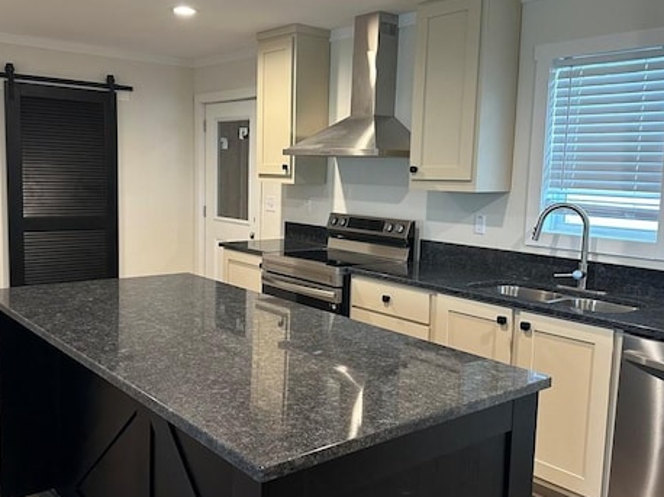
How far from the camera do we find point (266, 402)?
4.85ft

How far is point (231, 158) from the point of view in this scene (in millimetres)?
5540

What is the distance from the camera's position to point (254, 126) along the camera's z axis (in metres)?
5.23

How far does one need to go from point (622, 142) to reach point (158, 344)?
7.79 feet

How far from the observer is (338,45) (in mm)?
4404

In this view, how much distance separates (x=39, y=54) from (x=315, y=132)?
90.8 inches

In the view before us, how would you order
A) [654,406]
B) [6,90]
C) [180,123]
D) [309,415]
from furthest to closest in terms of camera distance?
[180,123]
[6,90]
[654,406]
[309,415]

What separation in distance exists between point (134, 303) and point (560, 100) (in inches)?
90.6

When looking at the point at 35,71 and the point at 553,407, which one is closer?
the point at 553,407

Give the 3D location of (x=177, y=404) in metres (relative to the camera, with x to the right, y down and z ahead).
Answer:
(-0.34, 0.34, 1.42)

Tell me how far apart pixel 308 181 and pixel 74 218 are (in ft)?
6.77

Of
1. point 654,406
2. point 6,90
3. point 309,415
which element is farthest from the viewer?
point 6,90

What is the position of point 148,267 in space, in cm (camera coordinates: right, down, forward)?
(-164, 17, 576)

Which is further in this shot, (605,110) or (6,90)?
(6,90)

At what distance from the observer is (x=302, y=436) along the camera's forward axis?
1.30 m

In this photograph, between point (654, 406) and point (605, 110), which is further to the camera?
point (605, 110)

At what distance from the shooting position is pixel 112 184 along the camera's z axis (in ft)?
17.7

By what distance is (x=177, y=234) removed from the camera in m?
5.91

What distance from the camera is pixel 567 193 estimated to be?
11.0 ft

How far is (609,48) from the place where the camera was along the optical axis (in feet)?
10.3

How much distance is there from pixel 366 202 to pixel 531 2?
61.5 inches

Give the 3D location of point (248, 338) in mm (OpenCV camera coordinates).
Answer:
(-263, 282, 2046)

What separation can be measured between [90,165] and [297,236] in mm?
1870
